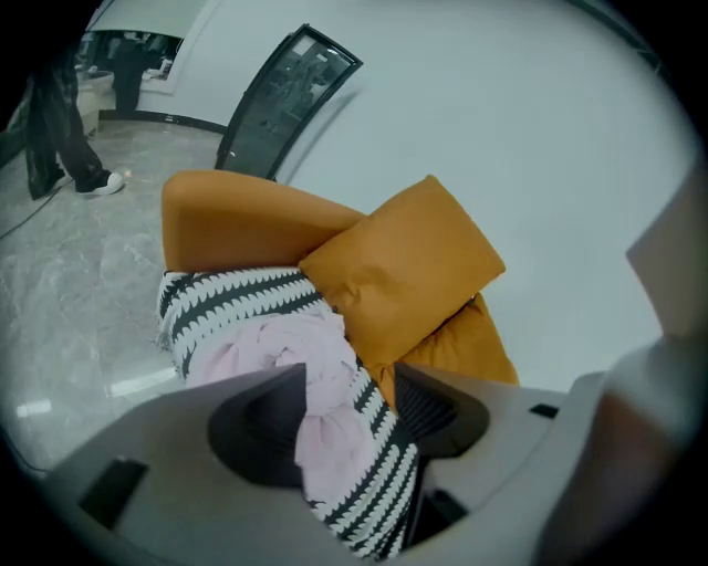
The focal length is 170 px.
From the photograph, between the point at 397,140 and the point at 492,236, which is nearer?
the point at 492,236

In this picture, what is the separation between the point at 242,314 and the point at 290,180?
1078 millimetres

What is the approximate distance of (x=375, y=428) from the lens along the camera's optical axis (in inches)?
11.85

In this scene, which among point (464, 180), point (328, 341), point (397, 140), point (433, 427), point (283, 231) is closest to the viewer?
point (433, 427)

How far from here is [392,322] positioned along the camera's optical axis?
0.35 meters

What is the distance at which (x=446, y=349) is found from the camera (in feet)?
1.19

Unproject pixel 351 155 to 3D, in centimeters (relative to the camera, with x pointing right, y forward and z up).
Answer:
(-1.3, 71.4, 63.8)

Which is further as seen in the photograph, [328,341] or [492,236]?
[492,236]

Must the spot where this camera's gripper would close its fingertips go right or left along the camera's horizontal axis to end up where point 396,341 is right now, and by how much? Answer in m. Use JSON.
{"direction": "right", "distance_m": 0.088}

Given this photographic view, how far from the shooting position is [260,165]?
2.673ft

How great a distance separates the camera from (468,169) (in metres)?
0.45

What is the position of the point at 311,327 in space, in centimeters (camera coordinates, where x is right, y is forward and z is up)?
(-5.6, 21.2, -6.0)

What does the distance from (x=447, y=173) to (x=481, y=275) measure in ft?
1.31

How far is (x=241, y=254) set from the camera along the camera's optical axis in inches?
11.48

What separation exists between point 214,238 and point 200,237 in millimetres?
22

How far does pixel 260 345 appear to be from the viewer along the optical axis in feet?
0.59

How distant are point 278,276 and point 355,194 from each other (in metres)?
0.58

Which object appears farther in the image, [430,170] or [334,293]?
[430,170]

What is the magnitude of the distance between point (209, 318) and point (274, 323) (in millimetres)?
147

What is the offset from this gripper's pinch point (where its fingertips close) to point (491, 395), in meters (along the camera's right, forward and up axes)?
(0.038, -0.070, 0.016)

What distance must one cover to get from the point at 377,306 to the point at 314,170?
92.2 cm

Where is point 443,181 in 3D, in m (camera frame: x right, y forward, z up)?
(0.325, 0.510, 0.368)

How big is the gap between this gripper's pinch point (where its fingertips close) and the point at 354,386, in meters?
0.29

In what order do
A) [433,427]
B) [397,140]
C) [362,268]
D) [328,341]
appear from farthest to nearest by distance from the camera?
[397,140] > [362,268] > [328,341] > [433,427]

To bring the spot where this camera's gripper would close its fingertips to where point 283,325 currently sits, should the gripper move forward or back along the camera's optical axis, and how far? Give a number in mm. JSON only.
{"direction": "forward", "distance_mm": 89}

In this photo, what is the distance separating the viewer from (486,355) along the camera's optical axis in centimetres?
33.3

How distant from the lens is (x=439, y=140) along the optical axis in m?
0.48
